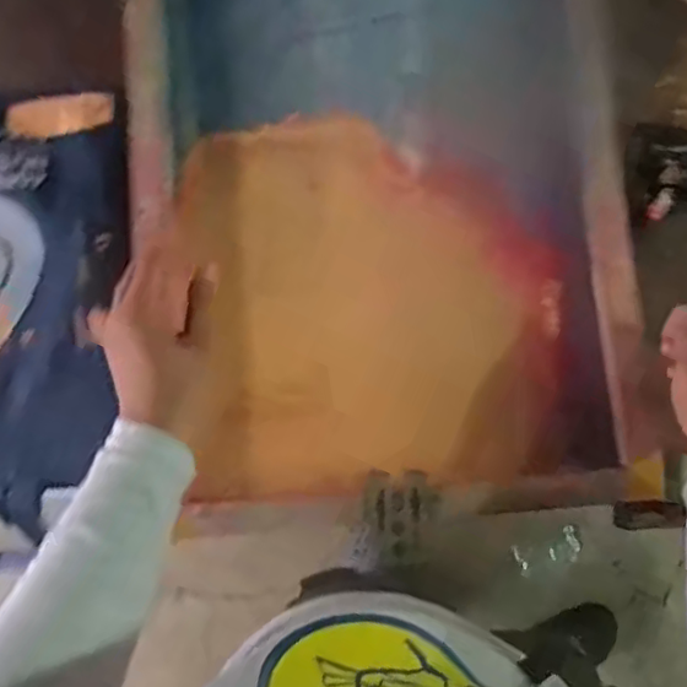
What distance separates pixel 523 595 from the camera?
1400mm

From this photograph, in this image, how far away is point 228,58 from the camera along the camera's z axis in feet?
2.38

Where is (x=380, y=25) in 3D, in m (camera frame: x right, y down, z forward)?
(0.043, -0.326, 0.729)

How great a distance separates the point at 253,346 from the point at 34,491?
0.792ft

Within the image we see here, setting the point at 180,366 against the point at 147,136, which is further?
the point at 147,136

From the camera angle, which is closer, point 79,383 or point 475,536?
point 79,383

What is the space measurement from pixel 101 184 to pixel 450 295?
13.95 inches

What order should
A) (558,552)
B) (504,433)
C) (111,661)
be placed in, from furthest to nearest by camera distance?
(558,552) → (504,433) → (111,661)

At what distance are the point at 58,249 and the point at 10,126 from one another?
0.454ft

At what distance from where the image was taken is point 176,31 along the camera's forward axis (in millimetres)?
715

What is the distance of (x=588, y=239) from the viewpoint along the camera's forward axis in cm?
62.3

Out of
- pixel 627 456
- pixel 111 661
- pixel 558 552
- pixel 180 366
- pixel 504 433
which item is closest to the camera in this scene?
pixel 111 661

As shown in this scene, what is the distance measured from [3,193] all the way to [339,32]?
0.37 metres

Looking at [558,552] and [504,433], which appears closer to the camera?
[504,433]

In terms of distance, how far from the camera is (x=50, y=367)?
672 millimetres

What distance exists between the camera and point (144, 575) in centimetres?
47.1

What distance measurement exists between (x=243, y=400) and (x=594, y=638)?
1.01 meters

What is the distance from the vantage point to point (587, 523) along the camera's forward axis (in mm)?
1415

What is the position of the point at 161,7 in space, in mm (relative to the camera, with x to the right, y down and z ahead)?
(-171, -323, 716)

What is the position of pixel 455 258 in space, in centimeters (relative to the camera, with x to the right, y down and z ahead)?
(11.0, -8.1, 65.6)

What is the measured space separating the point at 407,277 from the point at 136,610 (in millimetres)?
369

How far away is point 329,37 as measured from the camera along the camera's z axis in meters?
0.73

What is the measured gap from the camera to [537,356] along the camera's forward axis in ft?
2.06
